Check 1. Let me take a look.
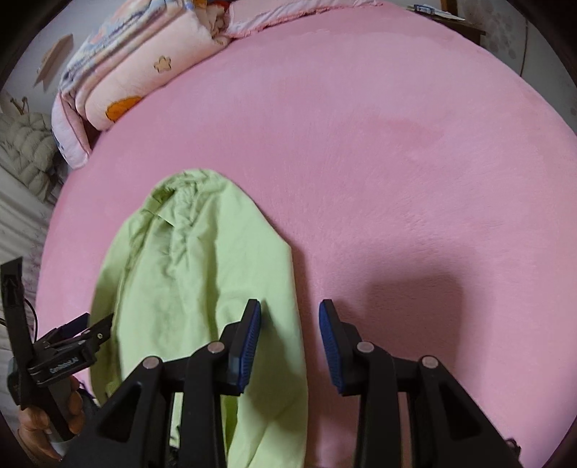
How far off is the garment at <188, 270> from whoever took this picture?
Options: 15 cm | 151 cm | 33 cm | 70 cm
15 cm
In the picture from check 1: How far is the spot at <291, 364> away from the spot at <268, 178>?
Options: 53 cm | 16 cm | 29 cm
16 cm
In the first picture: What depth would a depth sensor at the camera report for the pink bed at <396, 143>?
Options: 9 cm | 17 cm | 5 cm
17 cm
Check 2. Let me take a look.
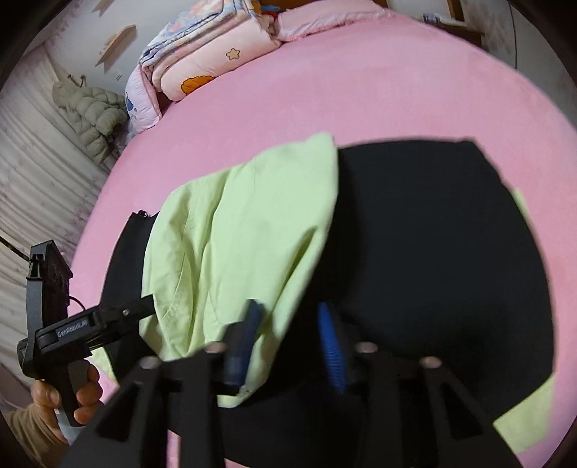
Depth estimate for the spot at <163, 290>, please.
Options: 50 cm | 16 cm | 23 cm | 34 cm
16 cm
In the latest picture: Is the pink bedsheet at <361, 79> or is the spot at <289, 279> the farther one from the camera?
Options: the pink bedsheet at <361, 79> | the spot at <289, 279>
the pink bedsheet at <361, 79>
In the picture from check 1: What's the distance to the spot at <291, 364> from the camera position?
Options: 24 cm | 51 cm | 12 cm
12 cm
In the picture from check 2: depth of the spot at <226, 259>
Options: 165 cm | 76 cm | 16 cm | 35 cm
16 cm
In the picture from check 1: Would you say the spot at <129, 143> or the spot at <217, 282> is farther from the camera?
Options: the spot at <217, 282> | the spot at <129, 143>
the spot at <129, 143>
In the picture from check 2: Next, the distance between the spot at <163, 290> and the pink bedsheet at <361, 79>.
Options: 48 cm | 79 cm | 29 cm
48 cm
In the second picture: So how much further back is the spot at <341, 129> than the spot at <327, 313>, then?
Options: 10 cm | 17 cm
17 cm
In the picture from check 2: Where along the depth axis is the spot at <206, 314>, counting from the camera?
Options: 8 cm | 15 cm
15 cm
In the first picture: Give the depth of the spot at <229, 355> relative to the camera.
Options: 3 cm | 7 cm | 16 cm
7 cm
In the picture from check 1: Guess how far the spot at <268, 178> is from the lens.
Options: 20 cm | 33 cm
20 cm
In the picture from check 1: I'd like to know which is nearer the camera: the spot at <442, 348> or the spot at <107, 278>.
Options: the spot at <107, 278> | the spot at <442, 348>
the spot at <442, 348>
